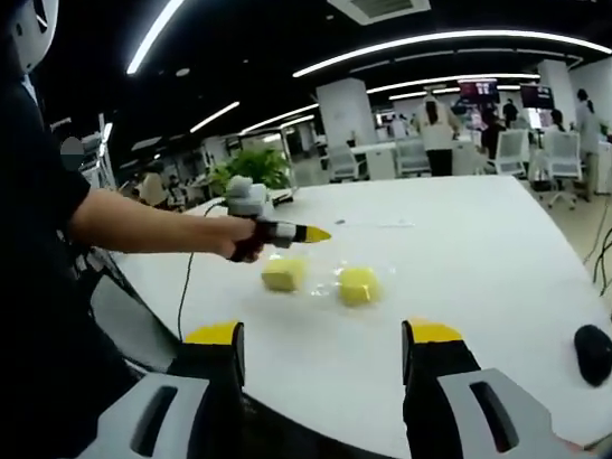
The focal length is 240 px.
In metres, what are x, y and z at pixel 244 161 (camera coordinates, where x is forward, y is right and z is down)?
(0.955, -0.264, -0.285)

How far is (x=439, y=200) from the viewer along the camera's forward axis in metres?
0.737

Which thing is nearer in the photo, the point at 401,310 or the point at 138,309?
the point at 401,310

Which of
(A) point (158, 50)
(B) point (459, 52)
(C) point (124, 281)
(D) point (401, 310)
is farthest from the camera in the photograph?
(B) point (459, 52)

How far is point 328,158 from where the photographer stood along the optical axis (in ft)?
12.050

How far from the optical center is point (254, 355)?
336 millimetres

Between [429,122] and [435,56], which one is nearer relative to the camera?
[429,122]

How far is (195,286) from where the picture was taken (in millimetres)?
603

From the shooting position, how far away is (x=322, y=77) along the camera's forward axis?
481.6cm

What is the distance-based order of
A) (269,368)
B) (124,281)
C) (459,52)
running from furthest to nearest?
(459,52) → (124,281) → (269,368)

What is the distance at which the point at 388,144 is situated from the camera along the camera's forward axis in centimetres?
310.5

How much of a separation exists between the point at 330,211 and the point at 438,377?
2.925 ft

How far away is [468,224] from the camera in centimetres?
53.2

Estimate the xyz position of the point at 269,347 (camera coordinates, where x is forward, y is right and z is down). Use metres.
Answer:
(0.348, -0.062, 0.192)

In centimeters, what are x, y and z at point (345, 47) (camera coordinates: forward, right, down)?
(319.4, 62.7, -316.5)

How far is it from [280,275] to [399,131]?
18.312ft

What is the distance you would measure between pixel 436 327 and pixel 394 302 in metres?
0.309

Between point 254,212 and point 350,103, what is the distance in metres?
5.677

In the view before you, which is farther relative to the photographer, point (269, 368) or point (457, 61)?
point (457, 61)

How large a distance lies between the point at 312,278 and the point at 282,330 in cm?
16.3

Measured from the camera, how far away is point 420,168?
9.506ft

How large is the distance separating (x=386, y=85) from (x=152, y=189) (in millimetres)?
6003

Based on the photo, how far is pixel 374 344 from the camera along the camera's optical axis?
0.303 metres
